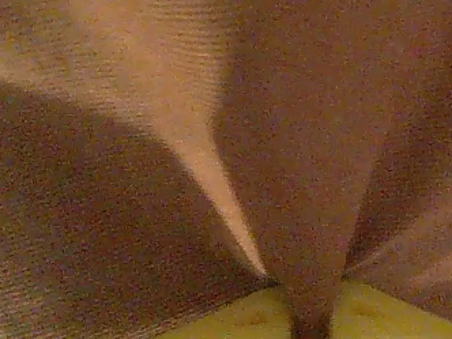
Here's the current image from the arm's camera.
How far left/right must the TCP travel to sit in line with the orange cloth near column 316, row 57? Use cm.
right 0.1 cm

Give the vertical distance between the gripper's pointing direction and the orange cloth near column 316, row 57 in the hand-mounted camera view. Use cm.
up 4.4 cm

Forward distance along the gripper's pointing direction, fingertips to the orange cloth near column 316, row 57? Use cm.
around 0.8 cm

